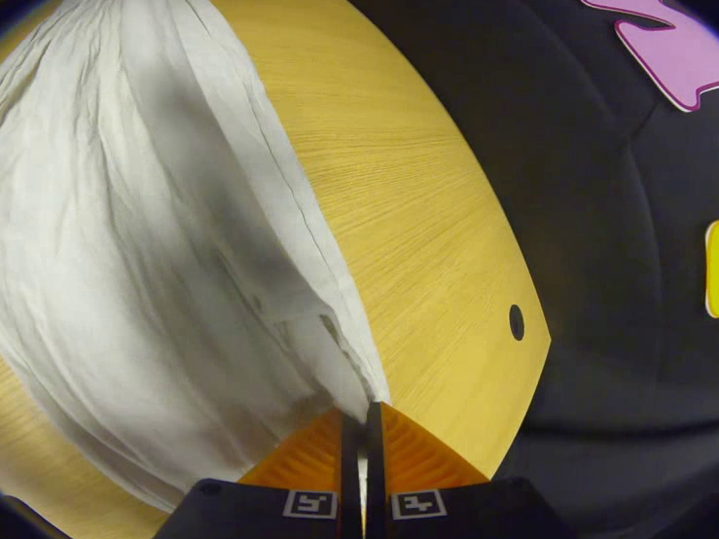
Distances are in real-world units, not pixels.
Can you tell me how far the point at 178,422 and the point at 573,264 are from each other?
563 mm

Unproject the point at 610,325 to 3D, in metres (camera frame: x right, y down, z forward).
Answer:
(0.465, 0.115, 0.432)

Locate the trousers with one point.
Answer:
(105, 235)

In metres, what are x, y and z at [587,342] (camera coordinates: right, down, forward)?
(0.451, 0.163, 0.483)

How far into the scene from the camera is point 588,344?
0.48 meters

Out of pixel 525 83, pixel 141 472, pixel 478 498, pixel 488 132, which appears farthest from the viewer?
pixel 488 132

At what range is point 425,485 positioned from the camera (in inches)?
2.75

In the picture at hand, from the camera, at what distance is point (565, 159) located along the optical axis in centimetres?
35.8

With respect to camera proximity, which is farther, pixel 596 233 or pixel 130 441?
pixel 596 233

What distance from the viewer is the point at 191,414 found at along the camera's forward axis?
0.11 m

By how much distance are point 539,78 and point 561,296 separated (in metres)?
0.42

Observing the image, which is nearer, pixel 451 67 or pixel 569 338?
pixel 451 67

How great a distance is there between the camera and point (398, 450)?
93 mm

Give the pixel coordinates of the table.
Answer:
(407, 198)

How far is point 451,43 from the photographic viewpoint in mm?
351

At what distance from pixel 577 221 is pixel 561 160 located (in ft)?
0.37

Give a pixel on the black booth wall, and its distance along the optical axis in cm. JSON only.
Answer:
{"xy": [611, 235], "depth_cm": 36.3}

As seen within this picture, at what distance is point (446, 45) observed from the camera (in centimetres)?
36.0

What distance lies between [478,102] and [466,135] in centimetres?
7.1

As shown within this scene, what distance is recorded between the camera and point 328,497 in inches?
2.40
